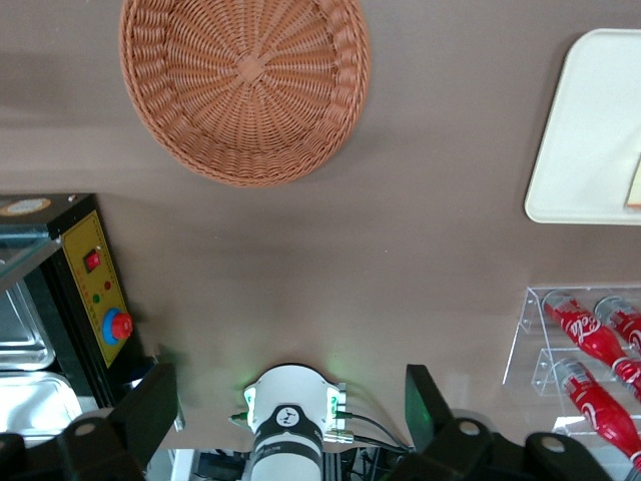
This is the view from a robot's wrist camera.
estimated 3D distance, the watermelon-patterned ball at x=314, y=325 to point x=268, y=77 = not in frame
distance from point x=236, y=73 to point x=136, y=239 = 31.1cm
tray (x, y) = x=591, y=131
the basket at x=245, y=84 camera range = 50.5cm
